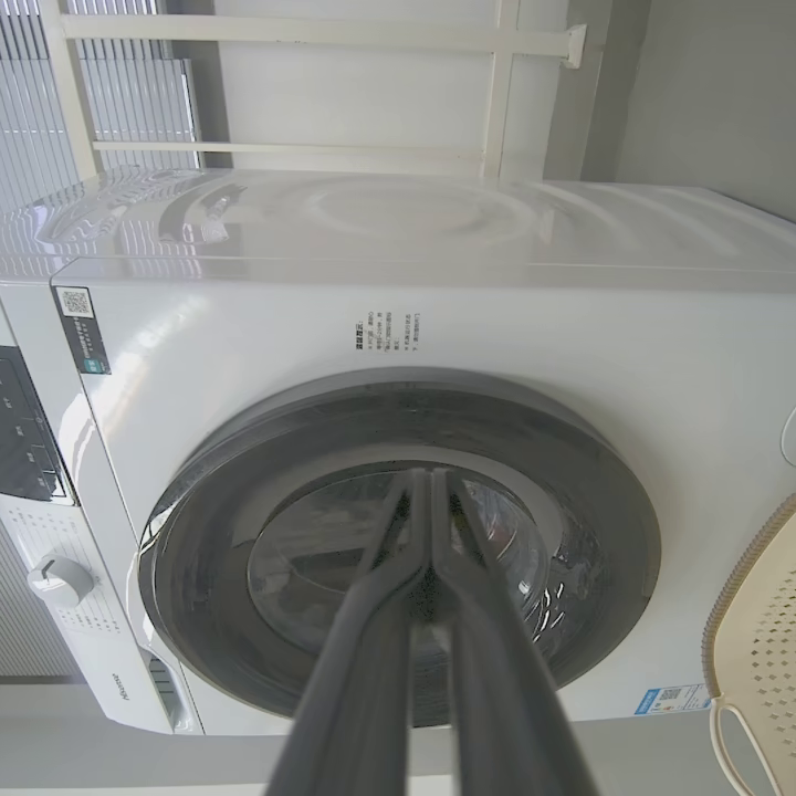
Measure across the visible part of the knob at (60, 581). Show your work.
Physical size ≈ 5.4 cm
Edge pixels: (40, 561), (80, 601)
Size in pixels = √((80 − 40)² + (601 − 561)²) = 57 px
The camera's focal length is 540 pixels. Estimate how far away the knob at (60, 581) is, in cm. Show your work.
Depth = focal length × physical size / size in pixels = 540 × 5.4 / 57 = 51.2 cm
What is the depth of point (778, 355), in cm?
42.8
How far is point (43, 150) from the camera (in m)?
1.194
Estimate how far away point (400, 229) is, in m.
0.514
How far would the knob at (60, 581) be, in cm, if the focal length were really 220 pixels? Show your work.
Depth = focal length × physical size / size in pixels = 220 × 5.4 / 57 = 20.8 cm
